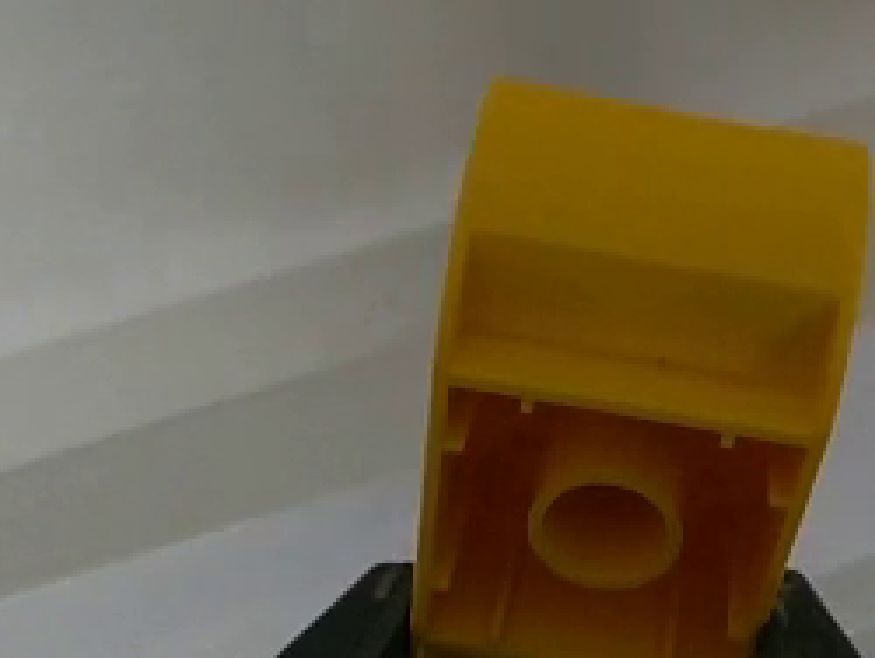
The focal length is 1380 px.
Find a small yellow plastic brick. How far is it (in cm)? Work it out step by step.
Pixel: (659, 267)
Edge pixels: (434, 372), (824, 442)
Size in the image = sqrt((824 - 434)^2 + (442 - 372)^2) = 396 px
Physical size ≈ 3.1 cm
Distance = focal length * physical size / size in the image = 1380 * 3.1 / 396 = 10.8 cm
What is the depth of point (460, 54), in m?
0.178
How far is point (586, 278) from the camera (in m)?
0.106
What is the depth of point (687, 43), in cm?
18.6
